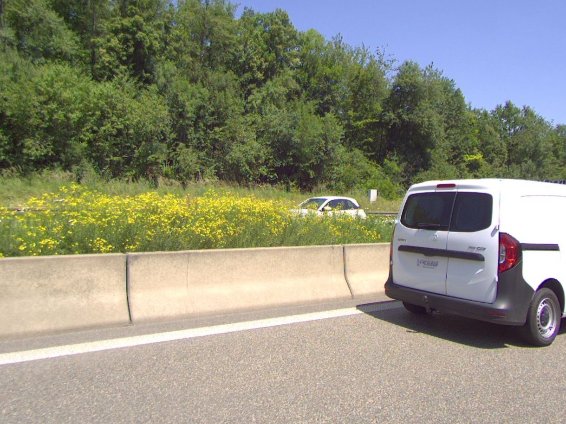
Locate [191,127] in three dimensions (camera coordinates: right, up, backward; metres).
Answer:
(-7.01, 6.17, -34.16)

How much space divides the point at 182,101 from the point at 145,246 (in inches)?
1181

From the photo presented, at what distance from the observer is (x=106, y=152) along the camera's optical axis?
100.0 ft

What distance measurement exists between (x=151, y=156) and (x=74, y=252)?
2684 cm

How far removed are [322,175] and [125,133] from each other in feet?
61.7

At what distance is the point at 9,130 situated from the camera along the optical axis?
27.3 meters

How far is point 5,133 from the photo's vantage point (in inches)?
1069

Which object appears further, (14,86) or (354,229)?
(14,86)

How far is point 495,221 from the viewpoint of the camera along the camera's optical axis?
4.90 m

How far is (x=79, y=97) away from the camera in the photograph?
28776 millimetres

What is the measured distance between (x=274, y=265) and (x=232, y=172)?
100ft

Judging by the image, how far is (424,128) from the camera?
52.5 m

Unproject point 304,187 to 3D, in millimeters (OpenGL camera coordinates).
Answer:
(1636, 1858, -36636)

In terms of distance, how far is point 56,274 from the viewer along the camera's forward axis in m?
4.99

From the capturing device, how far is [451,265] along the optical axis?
180 inches

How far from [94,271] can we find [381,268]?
10.7ft

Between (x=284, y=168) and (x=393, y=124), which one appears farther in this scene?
(x=393, y=124)

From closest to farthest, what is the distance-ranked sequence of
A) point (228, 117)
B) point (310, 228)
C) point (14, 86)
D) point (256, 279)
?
point (256, 279)
point (310, 228)
point (14, 86)
point (228, 117)

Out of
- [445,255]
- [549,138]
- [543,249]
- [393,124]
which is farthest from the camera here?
[549,138]

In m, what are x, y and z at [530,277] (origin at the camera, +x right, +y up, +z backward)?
(2.64, -0.67, -5.14)

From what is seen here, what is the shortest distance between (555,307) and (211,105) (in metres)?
32.6

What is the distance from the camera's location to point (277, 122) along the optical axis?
3903 cm

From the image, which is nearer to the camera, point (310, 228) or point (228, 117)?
point (310, 228)
